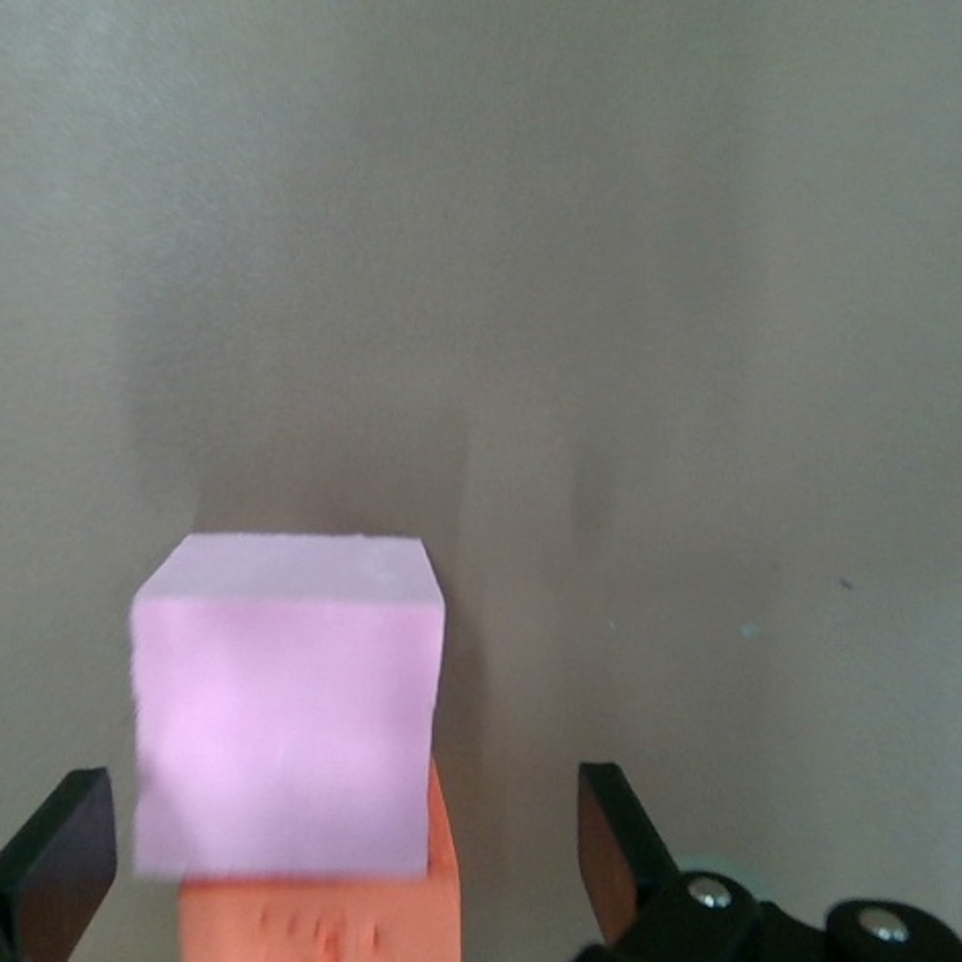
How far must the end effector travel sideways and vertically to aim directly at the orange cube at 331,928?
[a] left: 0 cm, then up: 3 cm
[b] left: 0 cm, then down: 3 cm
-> b
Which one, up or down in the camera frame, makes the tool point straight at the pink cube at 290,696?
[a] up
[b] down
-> a
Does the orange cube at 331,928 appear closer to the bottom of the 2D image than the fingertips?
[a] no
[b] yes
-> b
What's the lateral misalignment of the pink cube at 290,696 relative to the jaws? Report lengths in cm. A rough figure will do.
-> Left: 1 cm.
